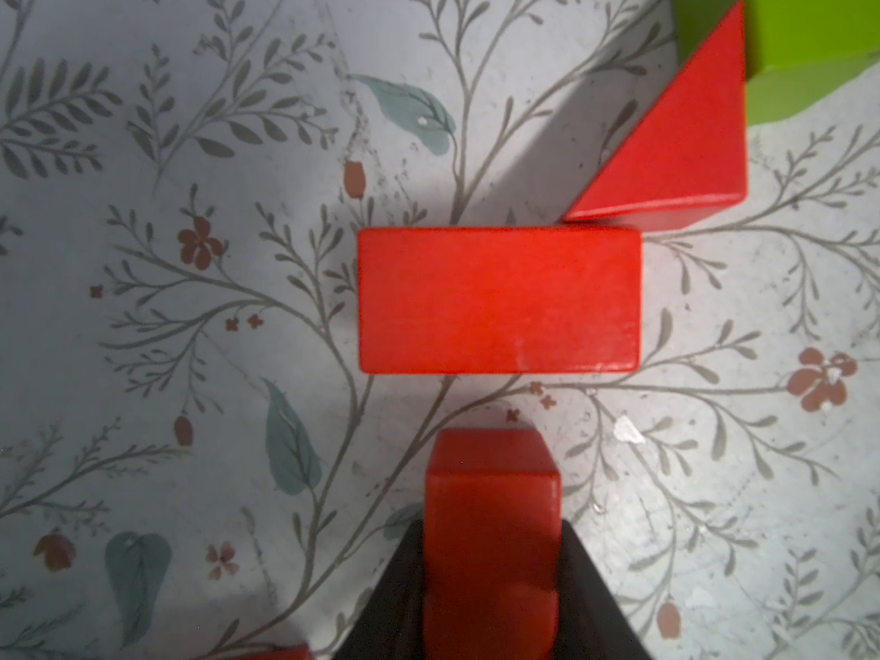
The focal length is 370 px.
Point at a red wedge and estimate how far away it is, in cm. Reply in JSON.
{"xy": [680, 152], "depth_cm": 7.7}
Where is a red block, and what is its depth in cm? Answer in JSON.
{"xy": [491, 501], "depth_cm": 7.9}
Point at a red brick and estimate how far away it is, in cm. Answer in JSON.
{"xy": [499, 299], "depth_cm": 7.6}
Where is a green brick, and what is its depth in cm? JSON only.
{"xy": [818, 37], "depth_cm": 7.5}
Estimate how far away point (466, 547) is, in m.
0.080
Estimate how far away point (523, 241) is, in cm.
7.6
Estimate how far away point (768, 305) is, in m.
0.104
